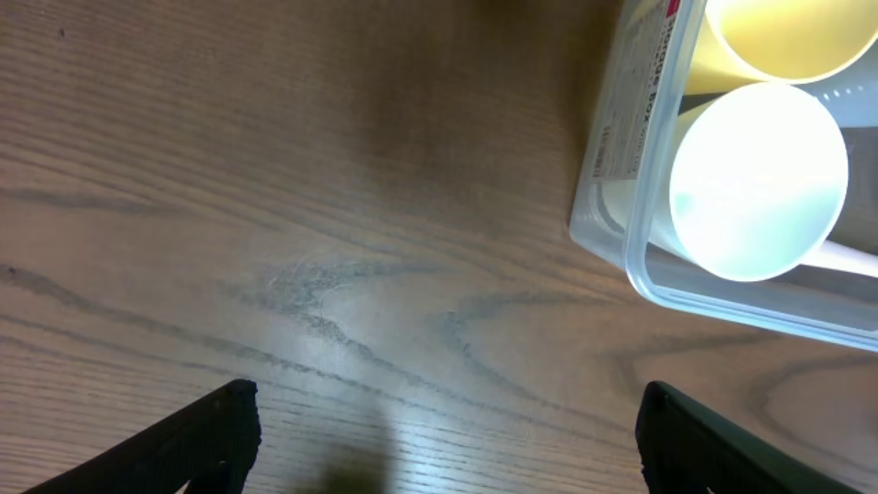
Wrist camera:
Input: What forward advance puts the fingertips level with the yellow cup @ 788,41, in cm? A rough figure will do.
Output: 14 centimeters.
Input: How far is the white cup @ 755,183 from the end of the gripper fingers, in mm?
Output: 169 millimeters.
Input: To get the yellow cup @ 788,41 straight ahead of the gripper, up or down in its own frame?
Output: Up.
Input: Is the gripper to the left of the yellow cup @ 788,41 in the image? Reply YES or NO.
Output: YES.
